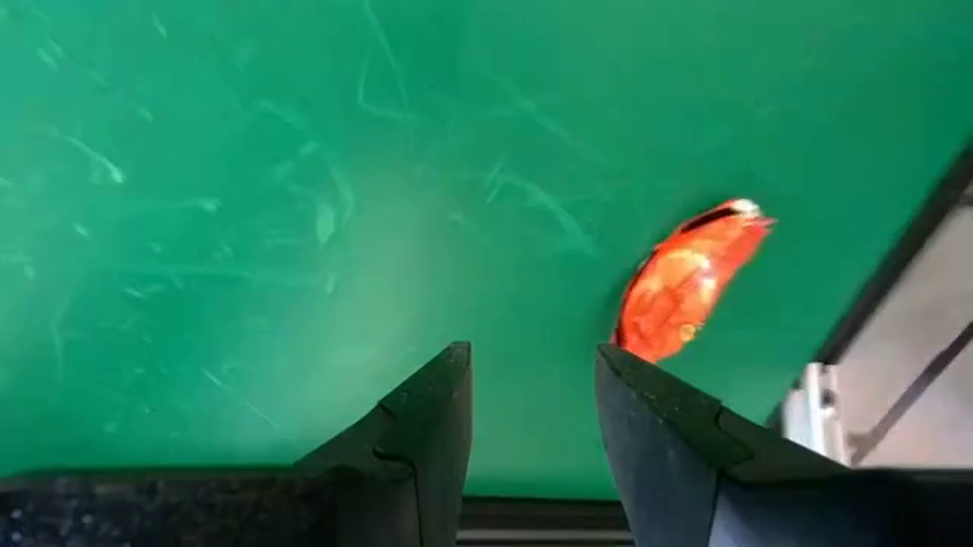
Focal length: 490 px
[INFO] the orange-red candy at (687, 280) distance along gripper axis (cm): 8
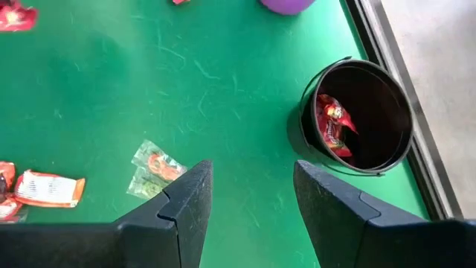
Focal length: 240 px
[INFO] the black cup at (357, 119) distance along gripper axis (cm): 28
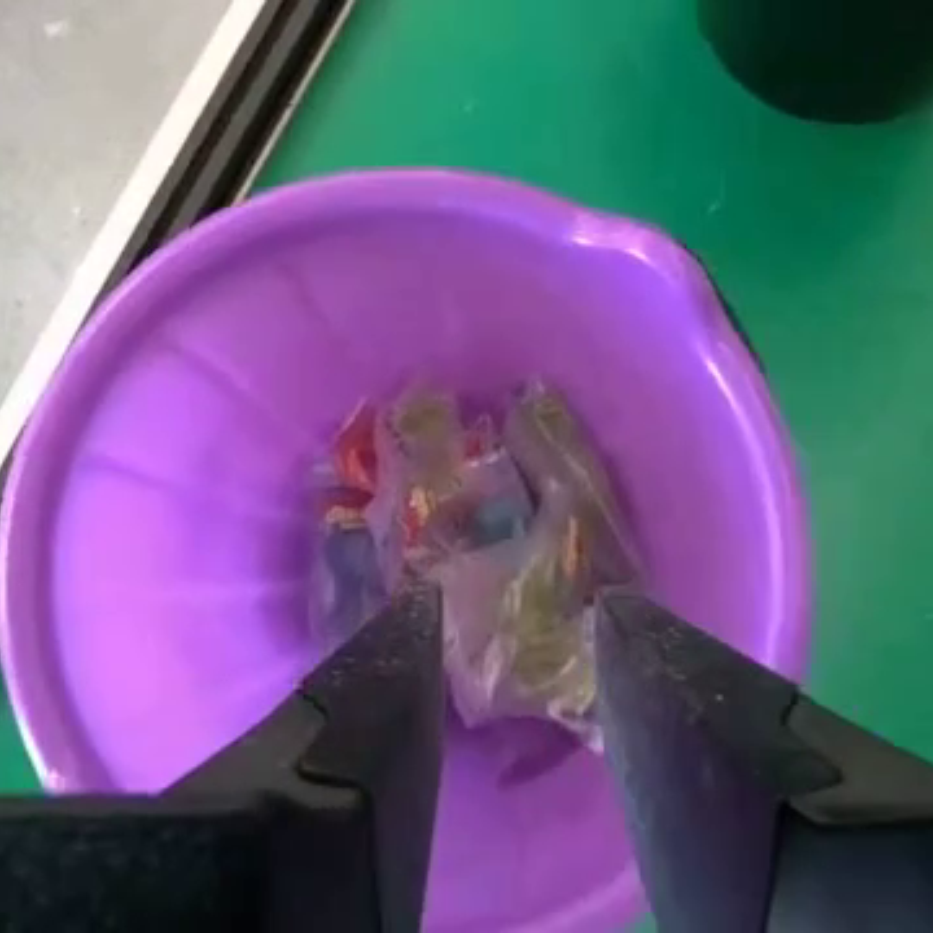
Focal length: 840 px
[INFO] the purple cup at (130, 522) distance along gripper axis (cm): 9
